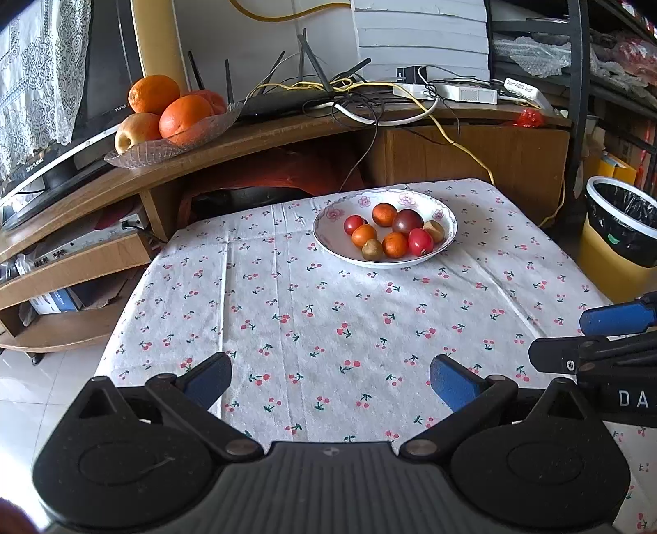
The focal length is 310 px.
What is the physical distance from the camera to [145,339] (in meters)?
0.297

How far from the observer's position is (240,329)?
0.303 meters

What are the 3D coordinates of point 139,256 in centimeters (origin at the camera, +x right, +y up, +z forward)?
(-30.5, 4.5, 42.1)

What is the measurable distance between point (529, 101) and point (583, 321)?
68.4 centimetres

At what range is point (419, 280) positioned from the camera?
0.332 m

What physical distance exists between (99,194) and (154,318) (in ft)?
0.759

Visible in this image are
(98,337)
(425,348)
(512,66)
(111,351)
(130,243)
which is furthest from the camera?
(512,66)

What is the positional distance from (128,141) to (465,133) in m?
0.550

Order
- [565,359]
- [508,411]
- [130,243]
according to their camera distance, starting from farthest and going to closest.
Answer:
[130,243] > [565,359] > [508,411]

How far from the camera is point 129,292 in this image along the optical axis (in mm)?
612

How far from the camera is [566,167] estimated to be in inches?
20.39

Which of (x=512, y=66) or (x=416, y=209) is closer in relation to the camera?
(x=416, y=209)

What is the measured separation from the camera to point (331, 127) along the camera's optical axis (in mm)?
415

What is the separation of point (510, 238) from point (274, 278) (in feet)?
1.045

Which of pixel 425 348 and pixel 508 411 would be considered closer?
pixel 508 411

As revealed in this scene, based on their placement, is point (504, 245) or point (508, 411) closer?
point (508, 411)

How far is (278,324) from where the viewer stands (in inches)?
12.02

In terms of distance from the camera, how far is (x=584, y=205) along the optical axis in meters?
0.641

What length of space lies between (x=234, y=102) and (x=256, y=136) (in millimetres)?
378

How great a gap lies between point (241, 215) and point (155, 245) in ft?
0.512

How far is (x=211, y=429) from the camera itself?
6.5 cm

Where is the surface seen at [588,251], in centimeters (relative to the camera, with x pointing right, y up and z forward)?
(58.1, 7.4, 50.1)

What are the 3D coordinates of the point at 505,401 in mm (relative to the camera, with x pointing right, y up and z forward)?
(52, -35, 75)
